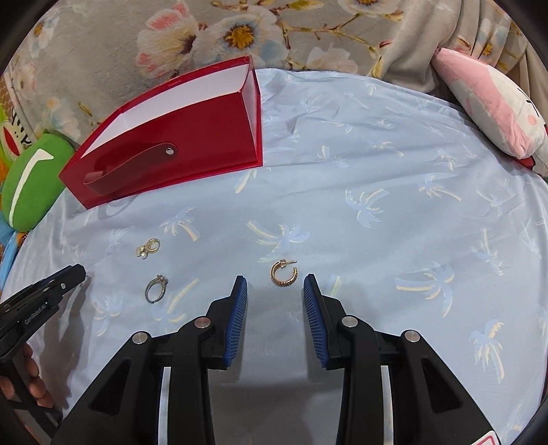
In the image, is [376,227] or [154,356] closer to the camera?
[154,356]

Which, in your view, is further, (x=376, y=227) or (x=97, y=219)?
(x=97, y=219)

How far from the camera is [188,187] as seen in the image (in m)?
0.23

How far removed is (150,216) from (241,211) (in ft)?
0.36

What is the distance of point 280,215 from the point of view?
17.9 cm

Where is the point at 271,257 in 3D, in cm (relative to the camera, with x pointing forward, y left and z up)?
(15.3, 0.3, -2.0)

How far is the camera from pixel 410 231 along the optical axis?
14.8 centimetres

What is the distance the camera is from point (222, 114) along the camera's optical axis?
0.18m

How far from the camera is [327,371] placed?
0.314 ft

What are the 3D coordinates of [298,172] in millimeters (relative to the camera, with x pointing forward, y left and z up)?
(212, -24, 60)

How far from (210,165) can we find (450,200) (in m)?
0.27

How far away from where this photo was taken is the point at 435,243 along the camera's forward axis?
0.443 ft

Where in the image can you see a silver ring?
(156,289)

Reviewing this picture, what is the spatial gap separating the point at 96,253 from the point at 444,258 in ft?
1.15

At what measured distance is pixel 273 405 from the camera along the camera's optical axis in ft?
0.28

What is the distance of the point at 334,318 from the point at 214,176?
0.20 metres

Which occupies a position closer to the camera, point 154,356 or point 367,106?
point 154,356

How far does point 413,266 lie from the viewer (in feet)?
0.42
